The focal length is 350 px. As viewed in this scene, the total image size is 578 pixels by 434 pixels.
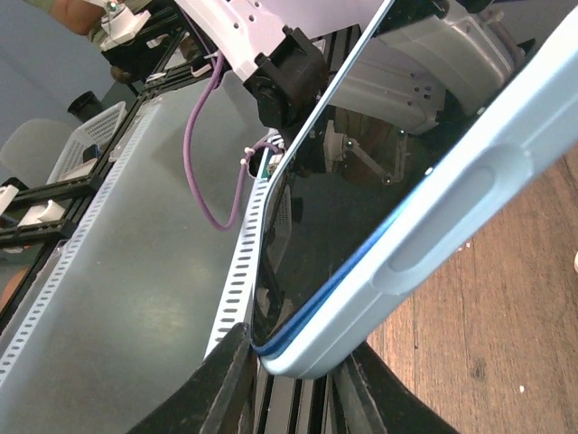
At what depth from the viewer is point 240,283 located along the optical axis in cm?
41.1

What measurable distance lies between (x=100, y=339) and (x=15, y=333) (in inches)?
7.97

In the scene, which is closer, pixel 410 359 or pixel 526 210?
pixel 410 359

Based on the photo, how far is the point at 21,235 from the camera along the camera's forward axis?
2.257ft

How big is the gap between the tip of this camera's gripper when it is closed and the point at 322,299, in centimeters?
3.2

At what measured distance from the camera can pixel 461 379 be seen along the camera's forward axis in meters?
0.268

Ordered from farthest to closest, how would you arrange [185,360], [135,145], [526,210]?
1. [135,145]
2. [185,360]
3. [526,210]

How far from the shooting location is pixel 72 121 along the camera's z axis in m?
3.081

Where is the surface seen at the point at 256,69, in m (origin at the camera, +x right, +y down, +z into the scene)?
(-0.033, -0.156, 0.371)

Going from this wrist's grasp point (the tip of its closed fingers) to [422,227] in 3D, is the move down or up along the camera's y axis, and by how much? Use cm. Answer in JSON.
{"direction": "up", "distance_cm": 3.3}

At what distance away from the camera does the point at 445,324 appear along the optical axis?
296 mm

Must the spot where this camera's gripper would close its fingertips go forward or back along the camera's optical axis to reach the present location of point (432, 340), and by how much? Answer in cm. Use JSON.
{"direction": "forward", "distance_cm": 19.8}

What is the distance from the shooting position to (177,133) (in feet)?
2.277

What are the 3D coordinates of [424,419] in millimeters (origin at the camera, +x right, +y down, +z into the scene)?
(20, 30, 51)

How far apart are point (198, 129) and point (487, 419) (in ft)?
1.999

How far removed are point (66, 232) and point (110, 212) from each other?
0.093 meters

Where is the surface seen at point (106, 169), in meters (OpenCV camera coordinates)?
(-0.383, -0.100, 0.740)

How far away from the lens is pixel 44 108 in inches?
115.07

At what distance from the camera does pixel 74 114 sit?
3.039 m

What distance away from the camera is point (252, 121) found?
604mm

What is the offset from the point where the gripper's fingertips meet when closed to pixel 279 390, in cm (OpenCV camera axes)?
(-0.9, 12.5, 22.7)

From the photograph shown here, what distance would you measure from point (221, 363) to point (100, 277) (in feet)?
1.784

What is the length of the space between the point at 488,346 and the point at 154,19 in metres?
1.373

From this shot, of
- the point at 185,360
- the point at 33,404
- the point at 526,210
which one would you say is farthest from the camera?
the point at 33,404

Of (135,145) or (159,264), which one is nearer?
(159,264)

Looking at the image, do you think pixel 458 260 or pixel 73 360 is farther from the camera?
pixel 73 360

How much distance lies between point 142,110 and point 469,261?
2.588 ft
